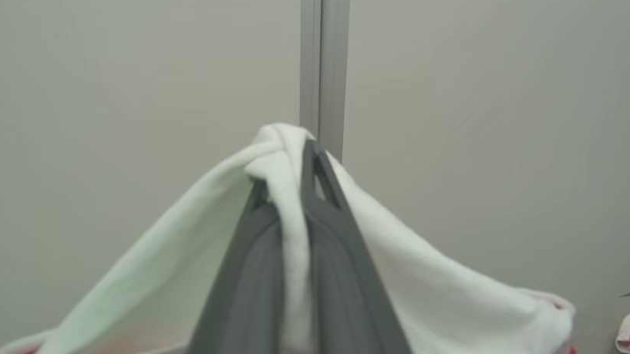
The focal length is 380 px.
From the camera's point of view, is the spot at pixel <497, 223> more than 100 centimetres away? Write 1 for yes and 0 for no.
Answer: 0
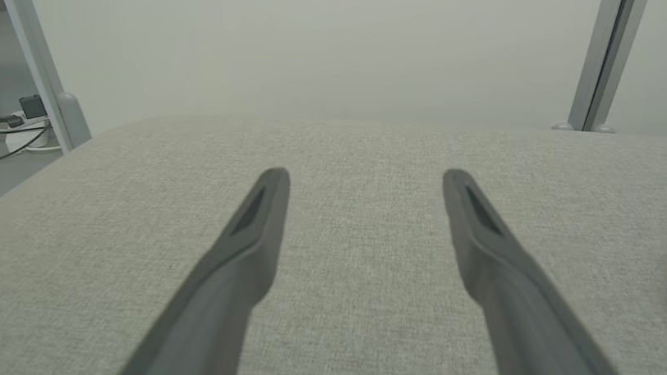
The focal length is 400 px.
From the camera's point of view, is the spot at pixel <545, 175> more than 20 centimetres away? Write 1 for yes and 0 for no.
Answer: 1
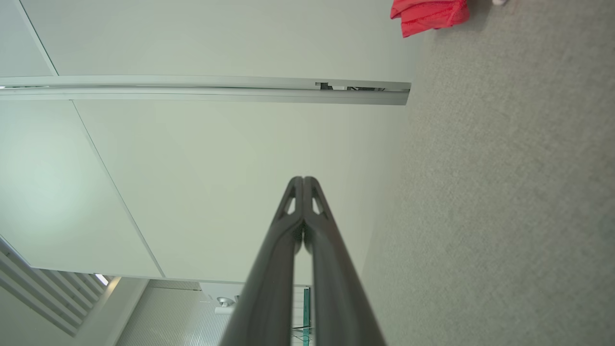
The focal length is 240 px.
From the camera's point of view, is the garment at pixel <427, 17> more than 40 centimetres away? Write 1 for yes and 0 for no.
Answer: 0
